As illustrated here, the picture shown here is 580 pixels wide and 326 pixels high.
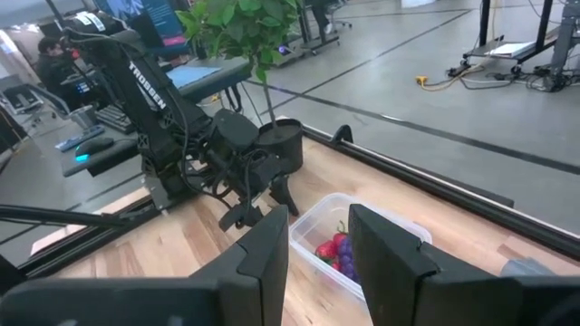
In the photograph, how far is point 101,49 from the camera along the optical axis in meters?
0.497

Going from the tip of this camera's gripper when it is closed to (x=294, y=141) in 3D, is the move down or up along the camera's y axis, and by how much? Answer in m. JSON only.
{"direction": "up", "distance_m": 0.070}

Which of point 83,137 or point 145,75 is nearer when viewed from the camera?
point 145,75

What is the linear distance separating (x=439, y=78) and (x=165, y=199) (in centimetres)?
314.5

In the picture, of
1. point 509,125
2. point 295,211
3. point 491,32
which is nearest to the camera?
point 295,211

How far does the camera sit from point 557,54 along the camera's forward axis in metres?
2.385

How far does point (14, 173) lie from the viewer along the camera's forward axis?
3.824m

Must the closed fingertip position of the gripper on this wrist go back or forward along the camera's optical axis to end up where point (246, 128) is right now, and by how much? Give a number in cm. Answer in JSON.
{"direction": "forward", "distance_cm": 38.2}

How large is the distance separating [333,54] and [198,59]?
12.441 feet

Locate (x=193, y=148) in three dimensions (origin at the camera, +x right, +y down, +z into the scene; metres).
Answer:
(-0.174, -0.028, 0.522)

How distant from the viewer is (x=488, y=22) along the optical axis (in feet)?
10.122

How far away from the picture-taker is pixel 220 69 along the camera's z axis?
3.825 ft

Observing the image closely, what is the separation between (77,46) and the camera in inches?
19.44

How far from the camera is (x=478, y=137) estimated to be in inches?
82.07

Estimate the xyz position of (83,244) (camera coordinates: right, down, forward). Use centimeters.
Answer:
(-46.3, 17.7, 65.0)

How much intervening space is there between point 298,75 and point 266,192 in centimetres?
398.2

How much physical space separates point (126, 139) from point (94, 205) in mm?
2044

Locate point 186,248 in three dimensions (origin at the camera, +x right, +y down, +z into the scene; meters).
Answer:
(-0.208, 0.166, 0.580)

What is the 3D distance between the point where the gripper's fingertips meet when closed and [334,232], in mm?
393

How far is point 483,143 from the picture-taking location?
6.612 feet

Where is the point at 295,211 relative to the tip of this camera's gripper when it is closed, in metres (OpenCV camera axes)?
(-0.002, 0.074, 0.477)

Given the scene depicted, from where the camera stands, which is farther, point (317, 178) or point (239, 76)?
point (239, 76)

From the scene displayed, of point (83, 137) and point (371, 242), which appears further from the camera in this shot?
point (83, 137)

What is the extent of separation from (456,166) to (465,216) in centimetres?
161.9

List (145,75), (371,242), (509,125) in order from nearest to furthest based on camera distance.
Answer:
(371,242), (145,75), (509,125)

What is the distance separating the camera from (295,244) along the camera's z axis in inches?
16.08

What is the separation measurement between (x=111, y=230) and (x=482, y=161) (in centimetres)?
203.9
